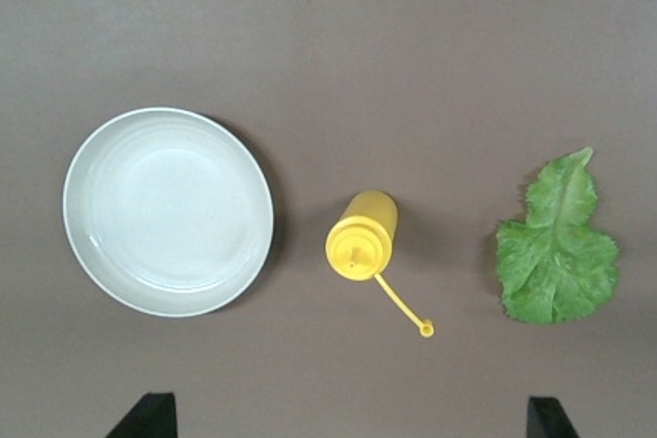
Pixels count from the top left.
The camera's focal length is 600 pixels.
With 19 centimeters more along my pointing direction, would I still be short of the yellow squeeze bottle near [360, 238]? Yes
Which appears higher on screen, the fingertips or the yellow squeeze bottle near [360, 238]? The yellow squeeze bottle near [360, 238]
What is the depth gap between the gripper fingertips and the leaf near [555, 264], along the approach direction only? 38.1 centimeters
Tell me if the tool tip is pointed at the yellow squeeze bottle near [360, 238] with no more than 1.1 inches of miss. Yes
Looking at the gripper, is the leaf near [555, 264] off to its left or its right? Right
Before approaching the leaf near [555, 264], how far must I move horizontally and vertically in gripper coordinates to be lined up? Right 16.0 centimeters, then down 5.0 centimeters
